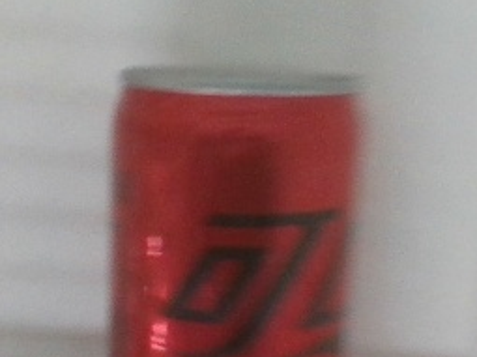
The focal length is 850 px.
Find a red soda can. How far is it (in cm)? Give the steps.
Position in the image: (231, 322)
Endpoints: (113, 307), (341, 311)
Size in the image = sqrt((341 - 113)^2 + (311 - 307)^2) = 228 px
True size ≈ 5.2 cm
Depth = focal length * true size / size in the image = 850 * 5.2 / 228 = 19.4 cm
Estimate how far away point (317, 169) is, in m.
0.180
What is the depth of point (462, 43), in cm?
22.4
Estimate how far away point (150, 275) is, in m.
0.178
